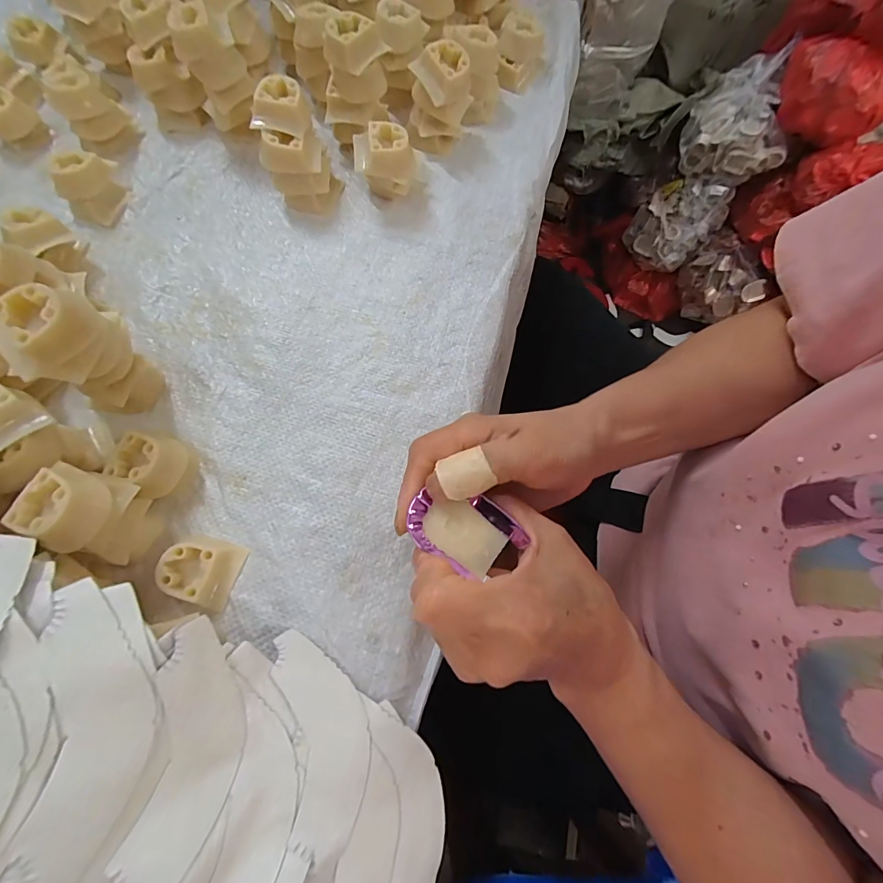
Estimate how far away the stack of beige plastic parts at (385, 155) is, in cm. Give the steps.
Edge pixels: (386, 121), (386, 199)
Real size ≈ 6.1 cm
Size in pixels = 199 − 121 = 78 px
Focal length ≈ 420 px
Depth = focal length × real size / size in pixels = 420 × 6.1 / 78 = 32.8 cm
